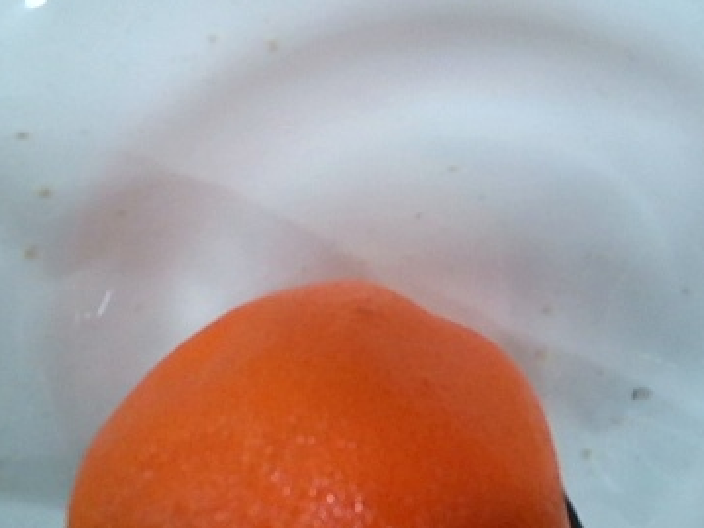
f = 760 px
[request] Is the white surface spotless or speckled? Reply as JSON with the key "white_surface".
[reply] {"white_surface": "speckled"}
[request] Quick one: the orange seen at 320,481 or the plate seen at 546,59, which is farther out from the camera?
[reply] the plate
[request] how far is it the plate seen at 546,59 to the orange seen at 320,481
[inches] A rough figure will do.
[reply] about 3 inches
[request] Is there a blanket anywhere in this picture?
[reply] No, there isn't.
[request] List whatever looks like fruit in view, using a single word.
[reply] Orange
